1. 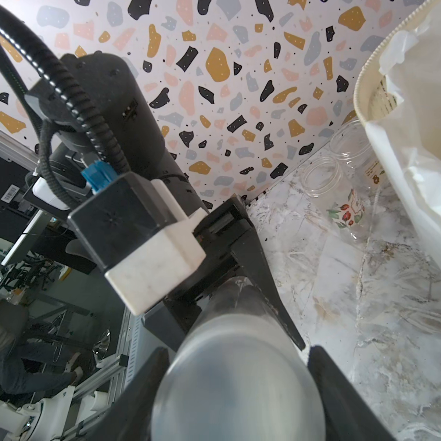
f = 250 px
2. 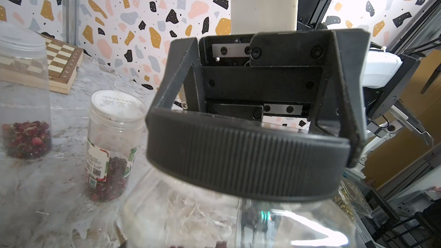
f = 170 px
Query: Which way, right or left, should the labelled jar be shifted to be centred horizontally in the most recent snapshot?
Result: Right.
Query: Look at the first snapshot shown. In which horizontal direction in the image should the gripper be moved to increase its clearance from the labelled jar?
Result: Left.
